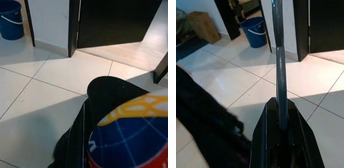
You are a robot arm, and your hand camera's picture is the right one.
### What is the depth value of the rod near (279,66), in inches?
The rod near (279,66) sits about 3.0 in away.

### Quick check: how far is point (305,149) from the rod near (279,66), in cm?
My estimate is 4.2 cm.

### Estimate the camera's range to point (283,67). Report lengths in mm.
Approximately 74 mm.

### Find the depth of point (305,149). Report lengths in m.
Looks like 0.064 m.

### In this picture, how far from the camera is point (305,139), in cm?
Maybe 6.7 cm.

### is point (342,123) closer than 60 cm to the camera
No.

